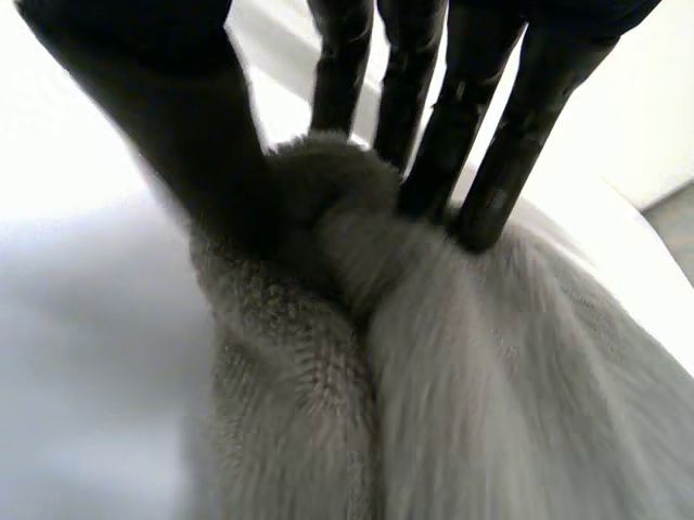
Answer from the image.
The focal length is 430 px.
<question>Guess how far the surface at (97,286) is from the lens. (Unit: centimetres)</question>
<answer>It's roughly 15.5cm from the lens.</answer>
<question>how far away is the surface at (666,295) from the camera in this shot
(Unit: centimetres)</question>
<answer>Depth: 52.3cm.</answer>
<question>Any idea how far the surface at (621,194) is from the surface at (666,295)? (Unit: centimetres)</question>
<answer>Around 26.9cm.</answer>
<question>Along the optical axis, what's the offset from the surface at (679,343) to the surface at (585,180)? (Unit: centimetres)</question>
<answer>My estimate is 19.6cm.</answer>
